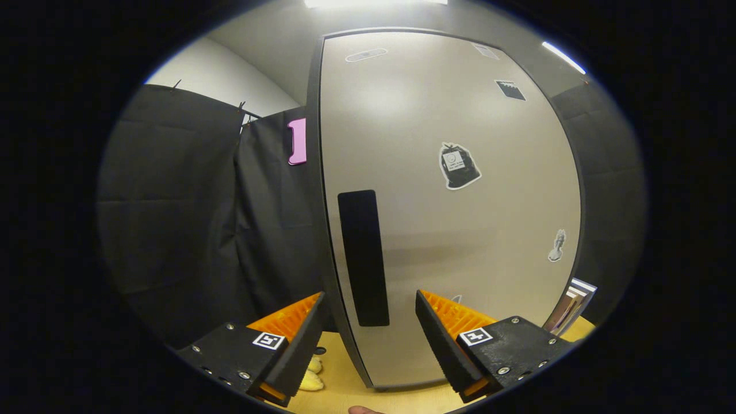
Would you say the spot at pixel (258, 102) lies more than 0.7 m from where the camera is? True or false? true
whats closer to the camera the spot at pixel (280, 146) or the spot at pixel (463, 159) the spot at pixel (463, 159)
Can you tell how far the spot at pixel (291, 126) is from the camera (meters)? 1.029 m
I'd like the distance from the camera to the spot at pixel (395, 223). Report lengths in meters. 0.180 m
